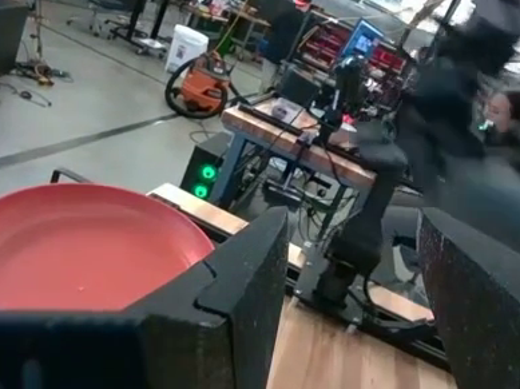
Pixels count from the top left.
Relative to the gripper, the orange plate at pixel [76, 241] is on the left.
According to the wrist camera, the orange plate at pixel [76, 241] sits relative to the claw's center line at 14.8 centimeters down.
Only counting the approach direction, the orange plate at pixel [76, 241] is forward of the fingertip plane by 23.2 centimeters.
